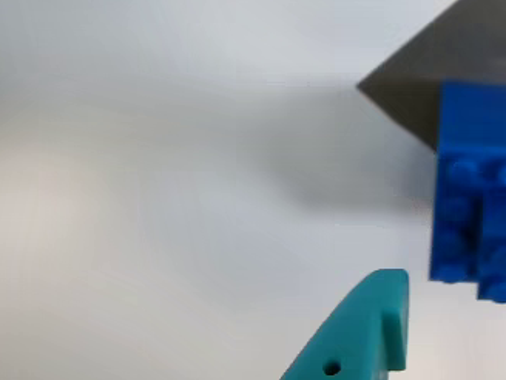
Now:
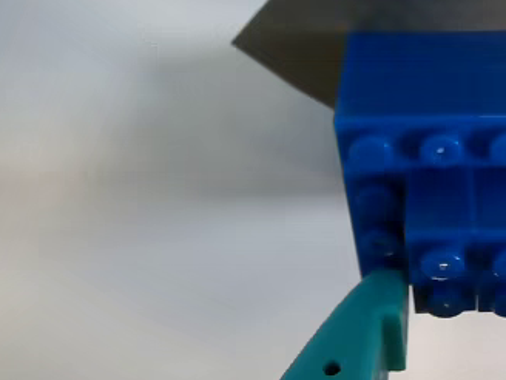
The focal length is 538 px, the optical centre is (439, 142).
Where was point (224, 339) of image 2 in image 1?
[284, 334]
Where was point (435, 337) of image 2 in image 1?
[468, 345]
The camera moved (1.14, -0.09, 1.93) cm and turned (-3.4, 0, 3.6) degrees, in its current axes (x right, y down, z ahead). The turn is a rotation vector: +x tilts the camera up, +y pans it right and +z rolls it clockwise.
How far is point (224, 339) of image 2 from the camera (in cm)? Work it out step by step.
Same point in image 1: (284, 334)
Lens distortion: small
Corrected for the turn = (284, 334) rotated by (3.4, 0, -3.6) degrees = (298, 308)
Disparity in x = 298 - 224 = 74 px
Pixels from centre = 298 - 439 = -141 px
Depth = (focal length × move right - pixels from centre × move ahead) / disparity = (538 × 1.14 - (-141) × 1.93) / 74 = (613.32 - (-272.13)) / 74 = 885.45 / 74 = 12.0 cm
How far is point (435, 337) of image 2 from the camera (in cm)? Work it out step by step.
Same point in image 1: (468, 345)
Lens distortion: small
Corrected for the turn = (468, 345) rotated by (3.4, 0, -3.6) degrees = (479, 307)
Disparity in x = 479 - 435 = 44 px
Pixels from centre = 479 - 439 = 40 px
Depth = (focal length × move right - pixels from centre × move ahead) / disparity = (538 × 1.14 - 40 × 1.93) / 44 = (613.32 - 77.2) / 44 = 536.12 / 44 = 12.2 cm
